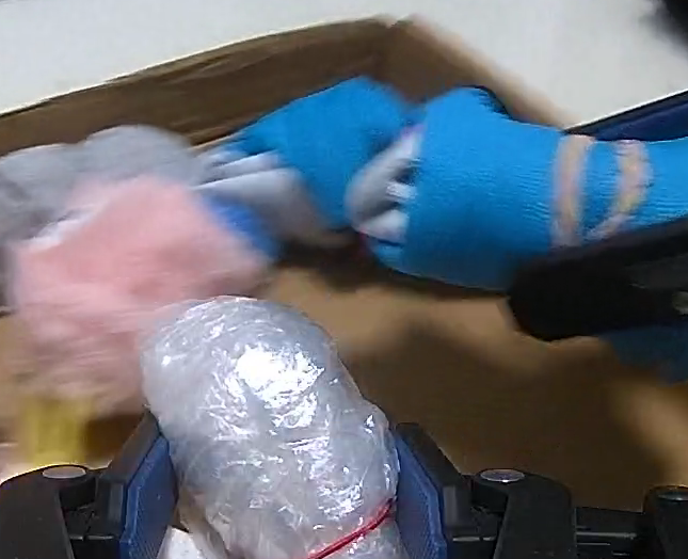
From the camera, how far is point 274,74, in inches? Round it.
~11 inches

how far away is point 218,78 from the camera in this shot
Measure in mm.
~260 millimetres

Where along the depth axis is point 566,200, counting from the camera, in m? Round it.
~0.15 metres

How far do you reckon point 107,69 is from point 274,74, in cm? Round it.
~10 centimetres

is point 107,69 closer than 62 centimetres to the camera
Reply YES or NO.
YES

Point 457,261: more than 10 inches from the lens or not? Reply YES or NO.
NO

